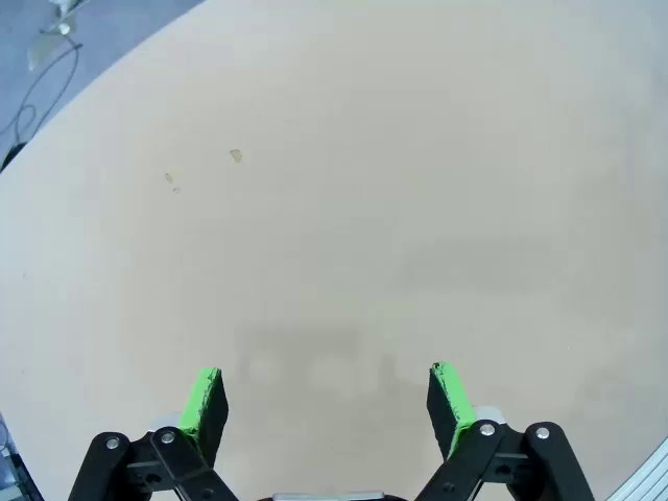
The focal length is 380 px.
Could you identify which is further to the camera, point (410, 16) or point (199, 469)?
point (410, 16)

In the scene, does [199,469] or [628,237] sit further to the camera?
[628,237]

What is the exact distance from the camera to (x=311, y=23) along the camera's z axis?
0.941 ft

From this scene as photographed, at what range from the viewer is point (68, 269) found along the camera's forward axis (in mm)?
285

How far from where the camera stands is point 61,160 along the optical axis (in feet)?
0.99

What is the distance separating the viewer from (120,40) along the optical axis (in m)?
1.29

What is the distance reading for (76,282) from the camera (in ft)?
0.93

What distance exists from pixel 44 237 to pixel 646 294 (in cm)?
55.0

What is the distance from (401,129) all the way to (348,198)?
0.07m

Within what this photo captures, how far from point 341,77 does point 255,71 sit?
2.99 inches

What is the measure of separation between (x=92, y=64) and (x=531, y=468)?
6.524 ft

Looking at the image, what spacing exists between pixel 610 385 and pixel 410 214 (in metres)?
0.21

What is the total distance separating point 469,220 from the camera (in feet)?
0.84

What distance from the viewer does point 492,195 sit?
25.7 centimetres

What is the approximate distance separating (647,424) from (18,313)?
0.60 meters

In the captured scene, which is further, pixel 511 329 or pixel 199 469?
pixel 511 329

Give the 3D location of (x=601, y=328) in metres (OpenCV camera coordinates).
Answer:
(0.199, 0.044, 0.238)

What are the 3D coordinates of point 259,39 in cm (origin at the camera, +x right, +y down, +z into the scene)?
(-7.4, -20.9, 29.0)

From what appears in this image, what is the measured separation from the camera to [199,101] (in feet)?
0.95

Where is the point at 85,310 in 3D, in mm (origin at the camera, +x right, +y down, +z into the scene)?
(-226, 35, 278)

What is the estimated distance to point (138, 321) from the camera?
0.892ft
